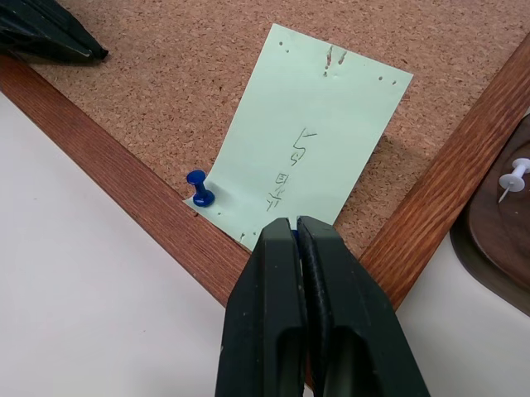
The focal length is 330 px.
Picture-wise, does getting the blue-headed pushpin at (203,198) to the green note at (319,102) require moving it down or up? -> up
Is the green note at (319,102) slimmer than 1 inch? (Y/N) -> N
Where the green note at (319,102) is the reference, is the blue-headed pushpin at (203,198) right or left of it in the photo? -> left
